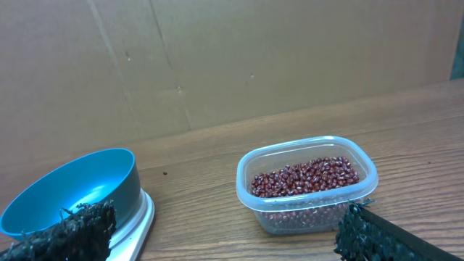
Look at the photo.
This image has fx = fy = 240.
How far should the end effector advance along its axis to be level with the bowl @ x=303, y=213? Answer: 122 mm
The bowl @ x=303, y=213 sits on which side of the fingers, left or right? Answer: right
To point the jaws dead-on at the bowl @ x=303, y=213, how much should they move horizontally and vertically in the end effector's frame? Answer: right by 79 mm, then down by 117 mm
